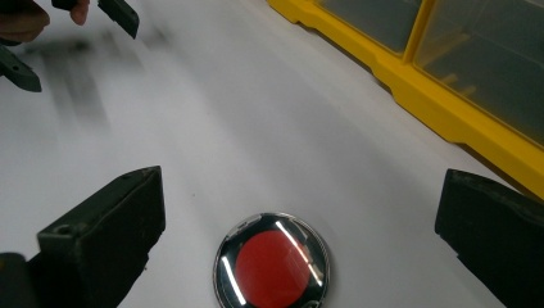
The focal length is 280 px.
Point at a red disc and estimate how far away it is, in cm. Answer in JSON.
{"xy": [272, 270], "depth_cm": 14.9}
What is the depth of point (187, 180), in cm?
19.4
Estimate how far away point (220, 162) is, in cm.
20.1
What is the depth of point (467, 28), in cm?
16.0
